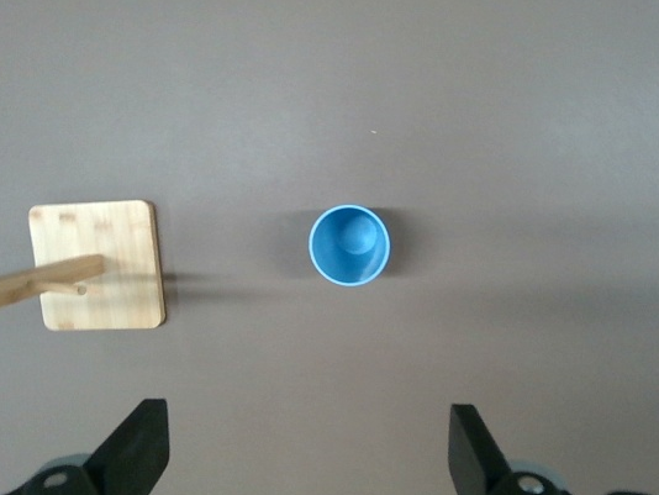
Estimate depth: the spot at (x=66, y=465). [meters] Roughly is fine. Its depth is about 0.11 meters.
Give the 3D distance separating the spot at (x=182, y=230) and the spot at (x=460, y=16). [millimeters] About 404 millimeters apart.
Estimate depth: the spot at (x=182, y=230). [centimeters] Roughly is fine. Depth: 59 centimeters.
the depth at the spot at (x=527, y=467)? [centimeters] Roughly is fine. The camera is 58 centimeters from the spot at (x=527, y=467).
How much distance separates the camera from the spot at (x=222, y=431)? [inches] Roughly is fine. The depth is 24 inches.
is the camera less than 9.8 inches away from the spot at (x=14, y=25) No
